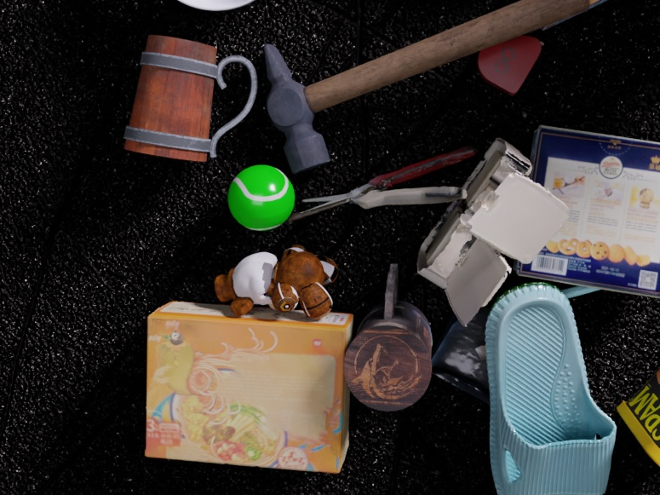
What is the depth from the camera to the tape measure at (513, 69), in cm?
76.2
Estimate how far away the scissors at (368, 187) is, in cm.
74.4
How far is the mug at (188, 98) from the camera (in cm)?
76.8
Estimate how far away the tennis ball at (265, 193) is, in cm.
77.2
